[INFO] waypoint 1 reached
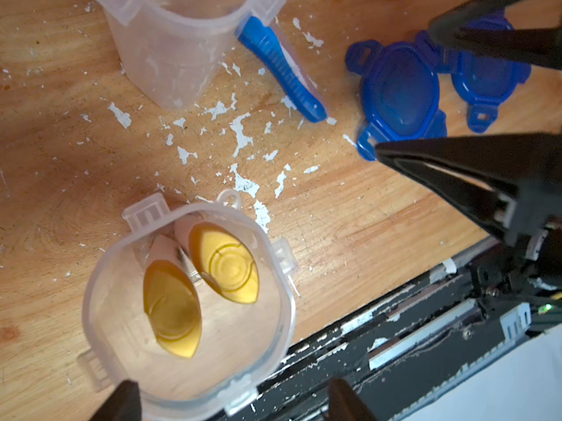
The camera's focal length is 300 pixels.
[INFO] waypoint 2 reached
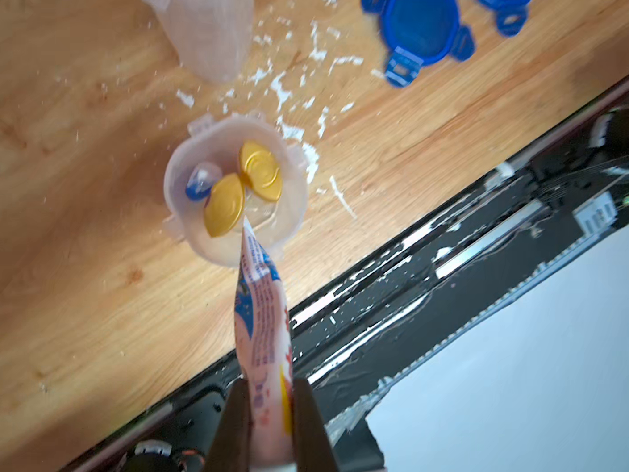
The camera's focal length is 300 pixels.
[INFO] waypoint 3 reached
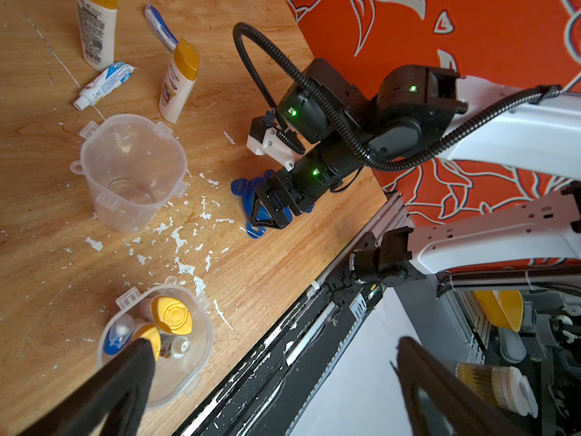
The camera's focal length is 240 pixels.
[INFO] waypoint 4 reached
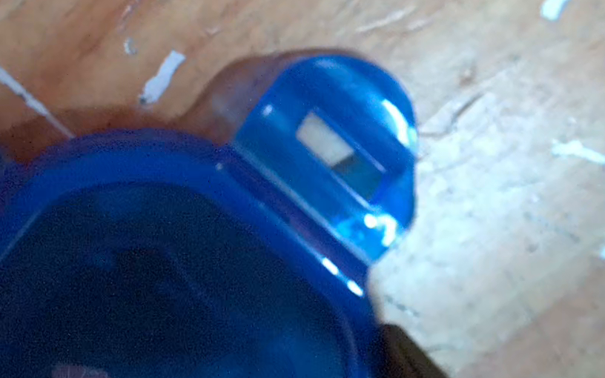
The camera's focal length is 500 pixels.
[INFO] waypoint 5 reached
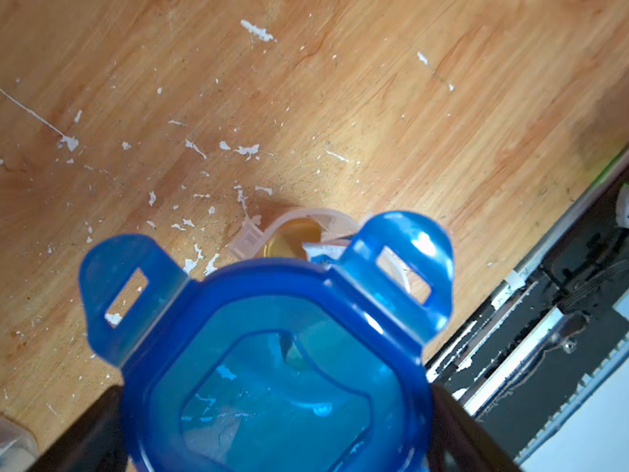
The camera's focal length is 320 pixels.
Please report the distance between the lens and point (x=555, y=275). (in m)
0.315

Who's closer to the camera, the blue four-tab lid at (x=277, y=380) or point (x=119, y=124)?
blue four-tab lid at (x=277, y=380)

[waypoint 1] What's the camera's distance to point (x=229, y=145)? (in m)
0.253

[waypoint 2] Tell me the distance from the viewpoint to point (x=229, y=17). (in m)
0.186

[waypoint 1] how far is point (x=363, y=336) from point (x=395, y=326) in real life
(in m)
0.039

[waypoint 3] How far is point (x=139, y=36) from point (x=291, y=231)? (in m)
0.398

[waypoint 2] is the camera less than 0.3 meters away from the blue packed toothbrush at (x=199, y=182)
yes

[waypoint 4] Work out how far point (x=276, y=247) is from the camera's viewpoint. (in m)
0.091

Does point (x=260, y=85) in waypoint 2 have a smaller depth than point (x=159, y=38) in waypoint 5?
no

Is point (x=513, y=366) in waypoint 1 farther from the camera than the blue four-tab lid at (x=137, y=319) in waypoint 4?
yes

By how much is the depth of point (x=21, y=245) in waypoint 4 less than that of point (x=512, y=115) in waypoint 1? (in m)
0.300

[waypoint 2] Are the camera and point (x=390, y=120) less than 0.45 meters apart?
yes

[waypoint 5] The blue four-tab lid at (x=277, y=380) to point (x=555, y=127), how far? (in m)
0.328

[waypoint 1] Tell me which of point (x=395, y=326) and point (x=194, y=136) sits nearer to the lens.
point (x=194, y=136)

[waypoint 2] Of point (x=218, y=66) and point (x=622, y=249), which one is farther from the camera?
point (x=622, y=249)

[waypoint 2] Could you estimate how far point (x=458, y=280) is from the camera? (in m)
0.364

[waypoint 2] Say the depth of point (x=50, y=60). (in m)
0.249

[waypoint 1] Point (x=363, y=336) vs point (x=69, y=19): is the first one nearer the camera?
no

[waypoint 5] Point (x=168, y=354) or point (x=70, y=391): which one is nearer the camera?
point (x=168, y=354)

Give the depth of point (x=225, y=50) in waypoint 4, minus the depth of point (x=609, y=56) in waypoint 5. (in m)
-0.217

